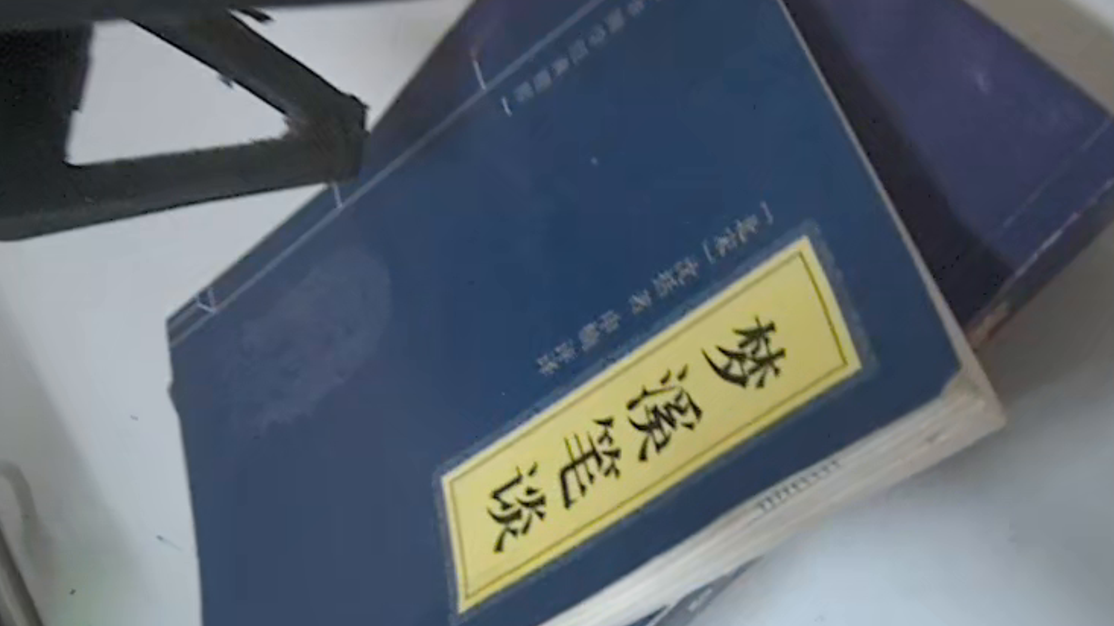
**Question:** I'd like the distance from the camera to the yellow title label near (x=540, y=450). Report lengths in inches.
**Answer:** 8.0 in

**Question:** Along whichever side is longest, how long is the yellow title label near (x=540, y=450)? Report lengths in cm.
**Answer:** 9.0 cm

